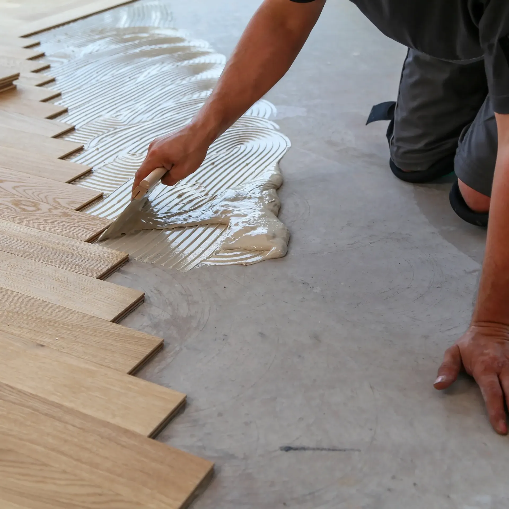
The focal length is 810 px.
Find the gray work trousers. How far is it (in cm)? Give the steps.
Location: (445, 119)
Endpoints: (415, 50), (483, 194)
Apparent span = √((483 − 415)² + (194 − 50)²) = 159 px
Actual span ≈ 39.2 cm
Distance = focal length × actual span ÷ apparent span = 810 × 39.2 ÷ 159 = 199.7 cm
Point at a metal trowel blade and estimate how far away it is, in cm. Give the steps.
Location: (123, 220)
Endpoints: (100, 240), (147, 195)
Apparent span = √((147 − 100)² + (240 − 195)²) = 65 px
Actual span ≈ 14.3 cm
Distance = focal length × actual span ÷ apparent span = 810 × 14.3 ÷ 65 = 178.2 cm
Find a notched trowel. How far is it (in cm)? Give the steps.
Location: (134, 204)
Endpoints: (105, 240), (162, 168)
Apparent span = √((162 − 105)² + (240 − 168)²) = 92 px
Actual span ≈ 20.0 cm
Distance = focal length × actual span ÷ apparent span = 810 × 20.0 ÷ 92 = 176.1 cm
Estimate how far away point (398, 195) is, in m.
1.990
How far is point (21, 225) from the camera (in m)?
1.780
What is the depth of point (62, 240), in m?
1.745
